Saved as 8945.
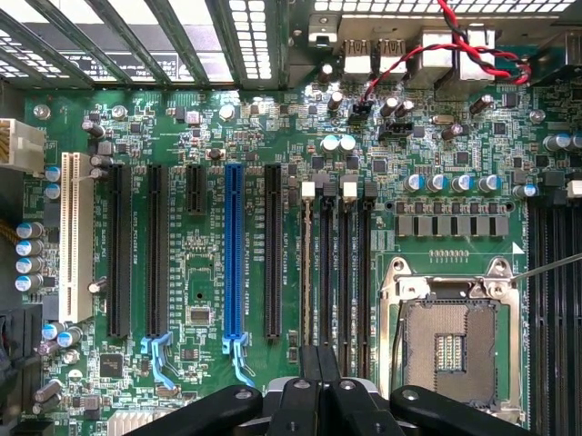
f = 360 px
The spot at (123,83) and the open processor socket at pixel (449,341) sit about 225mm from each other.
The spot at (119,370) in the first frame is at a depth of 192mm.
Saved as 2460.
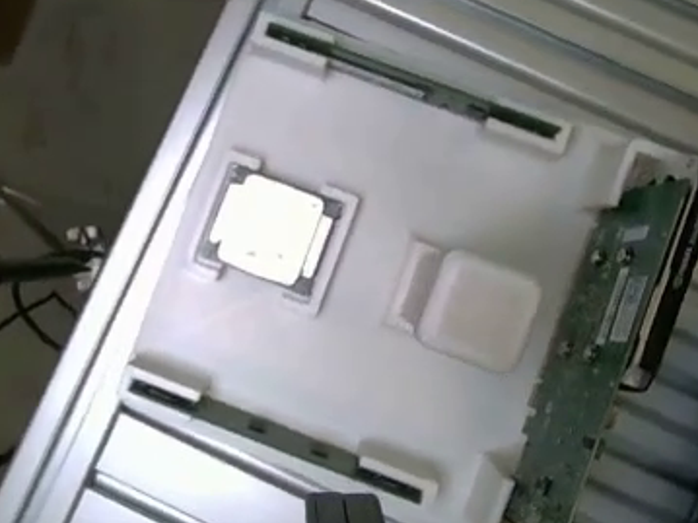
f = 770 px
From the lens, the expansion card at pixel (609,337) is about 297mm away.
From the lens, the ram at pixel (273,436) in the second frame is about 338mm away.
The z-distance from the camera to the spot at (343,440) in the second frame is 355mm.
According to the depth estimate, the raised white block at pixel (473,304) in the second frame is 212mm from the camera.
